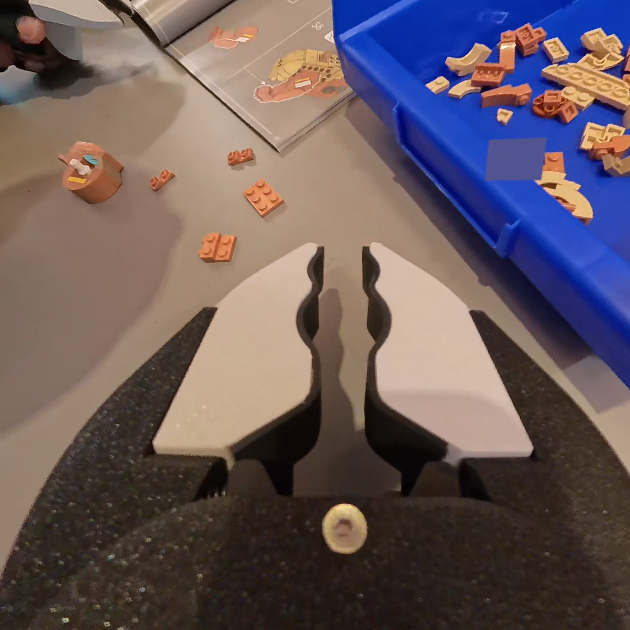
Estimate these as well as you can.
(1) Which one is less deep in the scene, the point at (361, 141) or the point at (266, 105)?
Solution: point at (361, 141)
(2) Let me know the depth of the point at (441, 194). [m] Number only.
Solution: 0.183
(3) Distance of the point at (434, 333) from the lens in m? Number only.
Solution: 0.087
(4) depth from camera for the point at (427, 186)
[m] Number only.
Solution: 0.187
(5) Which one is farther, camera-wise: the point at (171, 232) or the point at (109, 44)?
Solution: point at (109, 44)
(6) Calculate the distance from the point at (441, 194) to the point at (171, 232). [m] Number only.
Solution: 0.161
